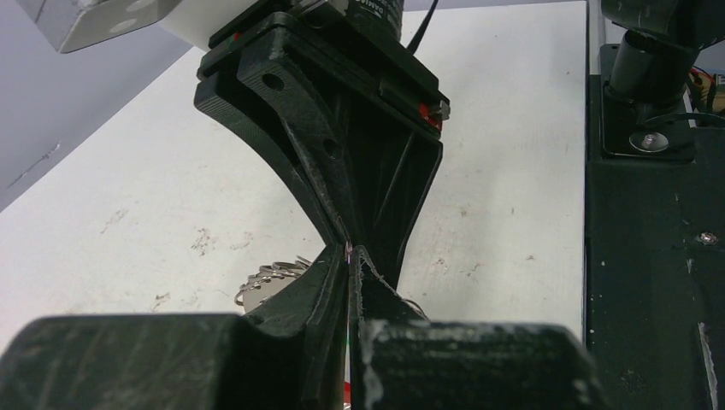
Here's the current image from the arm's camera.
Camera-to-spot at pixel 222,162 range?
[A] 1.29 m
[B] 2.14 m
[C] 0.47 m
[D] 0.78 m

[C]

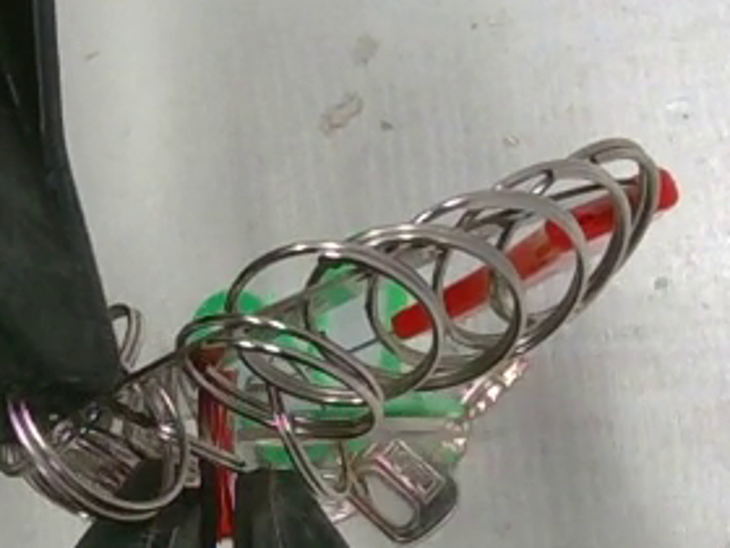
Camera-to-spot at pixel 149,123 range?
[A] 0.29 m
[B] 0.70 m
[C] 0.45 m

[A]

